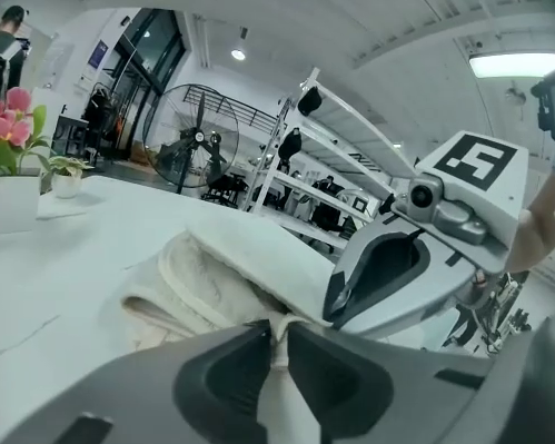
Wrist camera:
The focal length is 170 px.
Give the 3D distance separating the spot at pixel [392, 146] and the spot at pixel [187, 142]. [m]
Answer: 1.968
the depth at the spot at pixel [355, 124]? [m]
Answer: 1.534
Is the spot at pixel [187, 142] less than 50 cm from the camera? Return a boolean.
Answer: False
